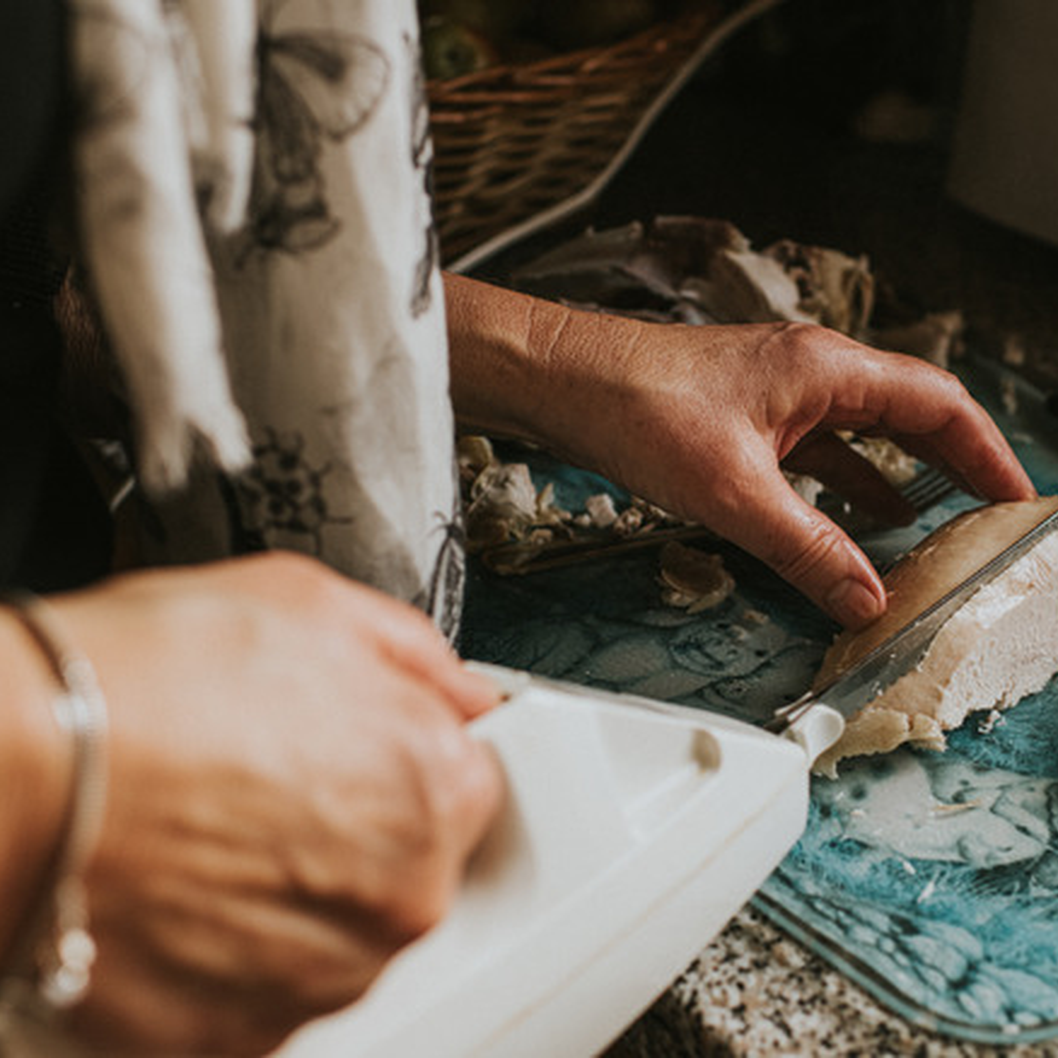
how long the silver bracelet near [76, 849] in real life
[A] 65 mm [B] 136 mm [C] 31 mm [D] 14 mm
A
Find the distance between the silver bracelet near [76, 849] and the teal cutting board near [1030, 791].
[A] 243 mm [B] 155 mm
A
